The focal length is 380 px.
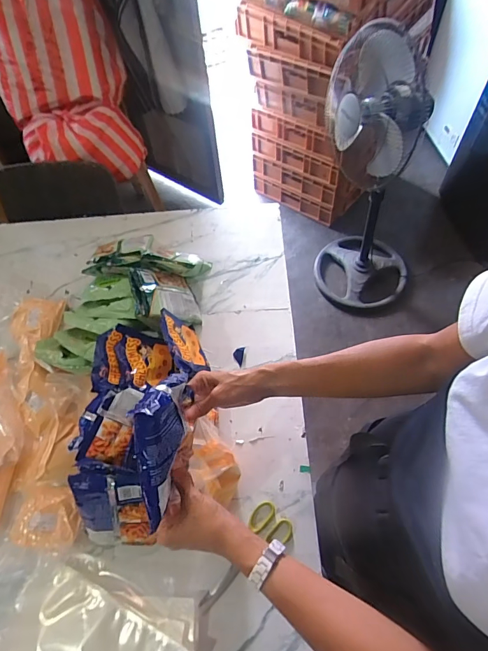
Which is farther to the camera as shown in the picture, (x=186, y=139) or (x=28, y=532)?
(x=186, y=139)

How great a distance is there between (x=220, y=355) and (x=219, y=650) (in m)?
0.494

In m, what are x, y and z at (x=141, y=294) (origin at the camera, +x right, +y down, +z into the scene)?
(-0.216, -0.065, 0.799)

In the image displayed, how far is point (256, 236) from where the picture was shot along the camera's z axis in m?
1.010

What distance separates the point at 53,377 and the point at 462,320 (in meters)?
0.699

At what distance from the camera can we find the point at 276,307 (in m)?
0.891

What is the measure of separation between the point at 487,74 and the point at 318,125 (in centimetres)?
98.6

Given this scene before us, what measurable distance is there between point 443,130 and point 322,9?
105.9 cm

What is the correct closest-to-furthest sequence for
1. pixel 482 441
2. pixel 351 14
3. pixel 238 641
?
pixel 482 441 < pixel 238 641 < pixel 351 14

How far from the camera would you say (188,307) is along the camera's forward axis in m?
0.861

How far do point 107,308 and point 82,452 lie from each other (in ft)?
1.013

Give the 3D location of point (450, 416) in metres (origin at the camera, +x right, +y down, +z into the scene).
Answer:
(0.160, 0.071, 0.296)

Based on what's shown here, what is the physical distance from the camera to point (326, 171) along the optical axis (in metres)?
1.697

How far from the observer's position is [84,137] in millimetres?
1525

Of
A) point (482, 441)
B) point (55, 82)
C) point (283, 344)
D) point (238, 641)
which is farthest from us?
point (55, 82)

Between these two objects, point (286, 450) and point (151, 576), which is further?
point (286, 450)

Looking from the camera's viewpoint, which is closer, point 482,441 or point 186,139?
point 482,441

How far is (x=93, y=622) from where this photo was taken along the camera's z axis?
22.19 inches

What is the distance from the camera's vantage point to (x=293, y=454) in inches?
27.60

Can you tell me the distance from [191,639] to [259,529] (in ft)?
0.575

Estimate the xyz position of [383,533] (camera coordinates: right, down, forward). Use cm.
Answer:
(14.1, 20.9, 38.3)

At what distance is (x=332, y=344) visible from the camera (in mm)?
1583

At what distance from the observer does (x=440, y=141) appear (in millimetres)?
2019
